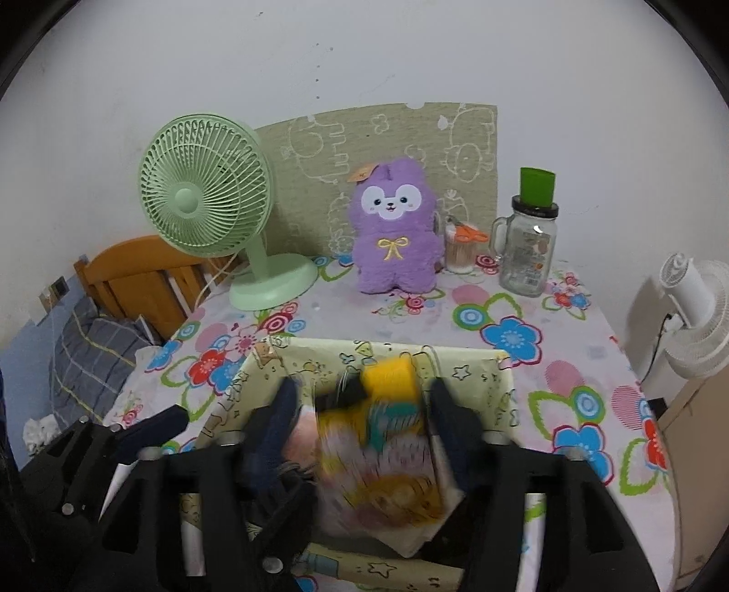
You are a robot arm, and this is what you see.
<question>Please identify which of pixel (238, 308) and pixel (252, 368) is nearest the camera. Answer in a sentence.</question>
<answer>Between pixel (252, 368) and pixel (238, 308), the nearer to the camera turns out to be pixel (252, 368).</answer>
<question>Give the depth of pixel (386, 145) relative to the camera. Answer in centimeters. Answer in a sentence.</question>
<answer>The depth of pixel (386, 145) is 42.0 cm.</answer>
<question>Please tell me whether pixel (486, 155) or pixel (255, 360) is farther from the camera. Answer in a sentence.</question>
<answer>In this photo, of pixel (486, 155) and pixel (255, 360), the more distant one is pixel (486, 155).</answer>
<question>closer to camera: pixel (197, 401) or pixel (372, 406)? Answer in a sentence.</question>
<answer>Looking at pixel (197, 401) and pixel (372, 406), the camera sits closer to pixel (372, 406).</answer>
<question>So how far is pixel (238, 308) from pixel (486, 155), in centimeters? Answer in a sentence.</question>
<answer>Pixel (486, 155) lies at a distance from pixel (238, 308) of about 50.5 cm.</answer>
